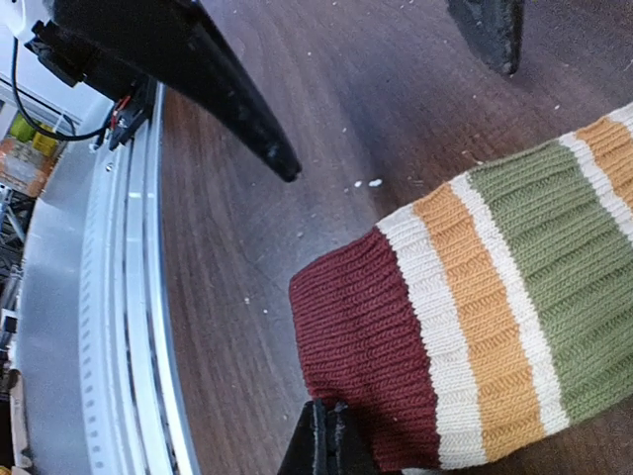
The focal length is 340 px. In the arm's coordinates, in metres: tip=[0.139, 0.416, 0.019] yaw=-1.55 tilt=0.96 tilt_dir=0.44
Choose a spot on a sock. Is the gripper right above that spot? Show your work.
Sock: pixel (469, 329)
Where the gripper would land: (339, 412)
Gap right in the picture: about 0.043 m
Gap up in the picture: about 0.022 m
Picture right, in the arm's axes = (cos(yaw), sin(yaw)) = (cos(-1.55), sin(-1.55)) = (0.021, -1.000)
Picture up, in the arm's axes = (-sin(yaw), cos(yaw)) = (1.000, 0.021)
Move = gap right * picture right + gap up * picture up = 0.043 * (0.021, -1.000) + 0.022 * (1.000, 0.021) = (0.023, -0.043) m
Goal = tip + move = (0.139, 0.416) + (0.023, -0.043) = (0.162, 0.373) m
Length of the move = sqrt(0.023^2 + (-0.043)^2) = 0.049 m
Lined up (within 0.02 m)? 0.049 >= 0.02, so no
